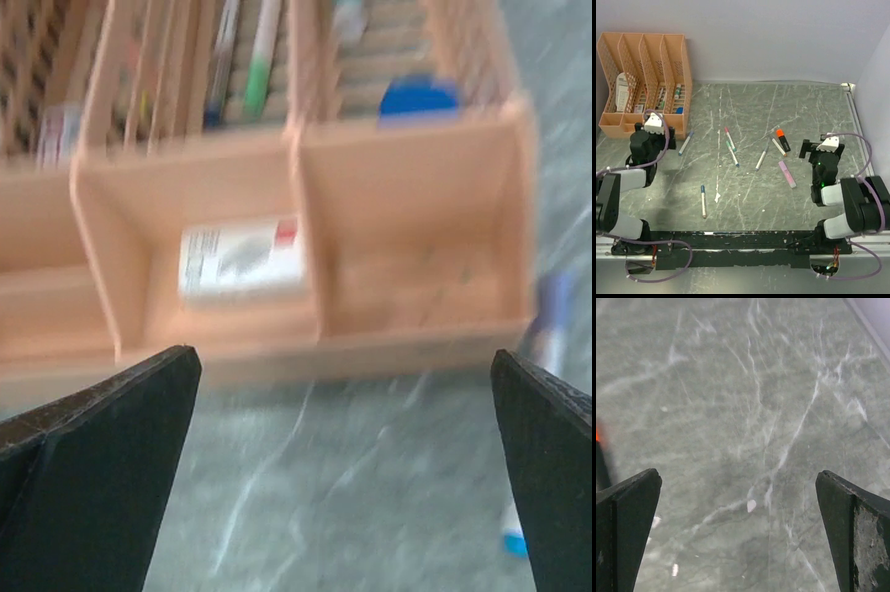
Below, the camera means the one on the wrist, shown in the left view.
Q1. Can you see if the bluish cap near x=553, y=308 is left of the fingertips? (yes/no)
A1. No.

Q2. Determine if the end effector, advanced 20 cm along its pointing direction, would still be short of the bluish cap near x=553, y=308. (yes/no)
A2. No.

